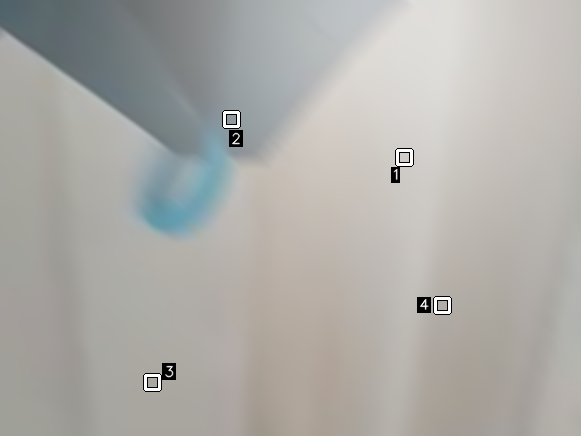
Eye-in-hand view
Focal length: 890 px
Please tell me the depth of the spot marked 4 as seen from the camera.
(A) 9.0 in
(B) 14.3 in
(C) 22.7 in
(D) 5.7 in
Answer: (A) 9.0 in
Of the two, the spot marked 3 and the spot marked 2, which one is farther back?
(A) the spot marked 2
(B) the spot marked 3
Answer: (B) the spot marked 3
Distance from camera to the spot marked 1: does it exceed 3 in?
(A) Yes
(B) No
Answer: (A) Yes
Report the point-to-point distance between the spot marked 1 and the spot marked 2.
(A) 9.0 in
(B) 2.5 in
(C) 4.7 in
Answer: (C) 4.7 in
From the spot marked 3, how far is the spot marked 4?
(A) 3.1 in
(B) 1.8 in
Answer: (A) 3.1 in
